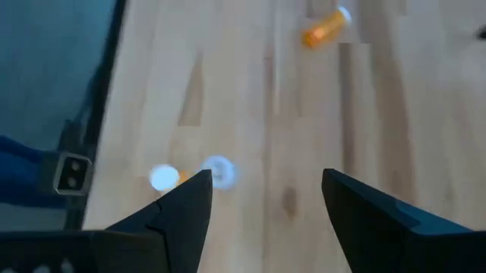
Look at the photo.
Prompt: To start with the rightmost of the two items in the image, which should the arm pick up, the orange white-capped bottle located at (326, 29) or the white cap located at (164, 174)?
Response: The orange white-capped bottle.

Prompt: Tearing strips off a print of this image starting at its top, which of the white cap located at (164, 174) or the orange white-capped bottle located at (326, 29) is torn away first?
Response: The orange white-capped bottle.

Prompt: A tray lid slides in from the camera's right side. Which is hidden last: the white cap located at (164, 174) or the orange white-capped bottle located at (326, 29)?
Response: The white cap.

